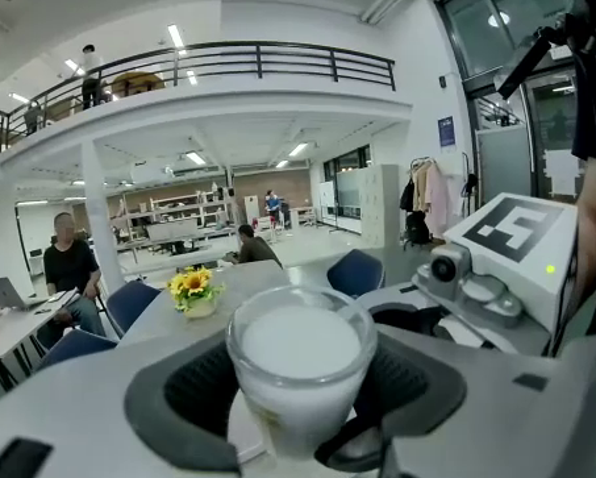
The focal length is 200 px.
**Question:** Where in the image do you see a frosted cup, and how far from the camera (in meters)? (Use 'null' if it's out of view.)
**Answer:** 303,345, 0.07 m

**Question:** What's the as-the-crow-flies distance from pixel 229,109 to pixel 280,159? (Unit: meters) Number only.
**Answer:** 2.95

